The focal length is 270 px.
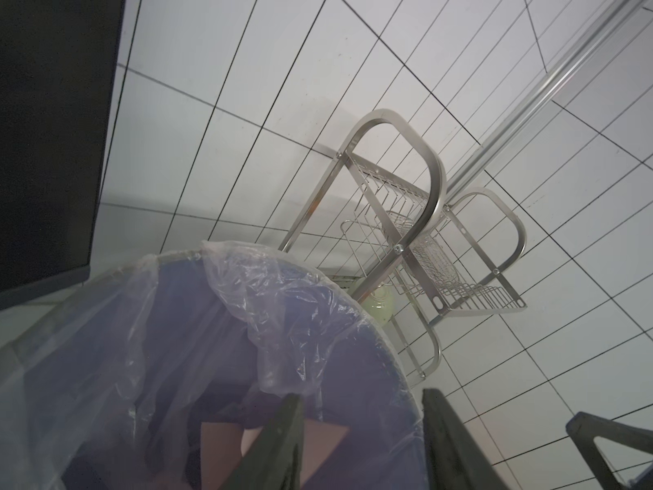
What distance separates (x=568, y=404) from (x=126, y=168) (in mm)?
744

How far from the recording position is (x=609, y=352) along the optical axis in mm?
419

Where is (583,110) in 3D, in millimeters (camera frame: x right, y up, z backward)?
(476, 233, -469)

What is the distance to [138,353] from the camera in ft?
0.532

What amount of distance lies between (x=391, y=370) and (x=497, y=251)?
0.447 metres

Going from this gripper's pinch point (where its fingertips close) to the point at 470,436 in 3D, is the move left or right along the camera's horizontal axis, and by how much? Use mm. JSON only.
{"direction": "right", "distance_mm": 31}

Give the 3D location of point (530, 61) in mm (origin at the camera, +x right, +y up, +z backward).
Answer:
(358, 302, -452)

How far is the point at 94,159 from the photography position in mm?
200

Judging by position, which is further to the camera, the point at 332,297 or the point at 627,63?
the point at 627,63

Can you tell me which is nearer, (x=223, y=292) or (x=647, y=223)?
(x=223, y=292)

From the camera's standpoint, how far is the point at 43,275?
22.3 cm

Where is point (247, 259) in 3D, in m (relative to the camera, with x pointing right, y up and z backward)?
(-0.059, -0.011, -0.215)

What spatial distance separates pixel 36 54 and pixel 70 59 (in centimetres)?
1.4

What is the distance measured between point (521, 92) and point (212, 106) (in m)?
0.551

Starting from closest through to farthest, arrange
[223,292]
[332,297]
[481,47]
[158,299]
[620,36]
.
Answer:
1. [158,299]
2. [223,292]
3. [332,297]
4. [481,47]
5. [620,36]

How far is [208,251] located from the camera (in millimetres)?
199

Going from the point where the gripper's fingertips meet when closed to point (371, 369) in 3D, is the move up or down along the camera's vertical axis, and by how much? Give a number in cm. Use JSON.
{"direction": "down", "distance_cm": 5.3}

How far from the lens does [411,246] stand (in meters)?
0.264

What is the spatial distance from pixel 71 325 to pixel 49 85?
12.1cm

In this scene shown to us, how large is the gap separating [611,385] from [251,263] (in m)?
0.599

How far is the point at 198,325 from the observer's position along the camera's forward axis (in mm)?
188

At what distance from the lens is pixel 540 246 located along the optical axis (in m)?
0.503

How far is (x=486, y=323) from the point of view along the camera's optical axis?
22.24 inches

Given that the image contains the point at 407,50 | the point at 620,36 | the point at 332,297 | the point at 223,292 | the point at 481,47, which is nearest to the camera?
the point at 223,292

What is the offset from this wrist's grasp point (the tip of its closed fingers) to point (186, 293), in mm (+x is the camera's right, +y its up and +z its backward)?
(-95, 22, -86)

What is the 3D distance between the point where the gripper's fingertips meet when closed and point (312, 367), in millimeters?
135

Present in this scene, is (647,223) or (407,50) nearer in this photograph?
(407,50)
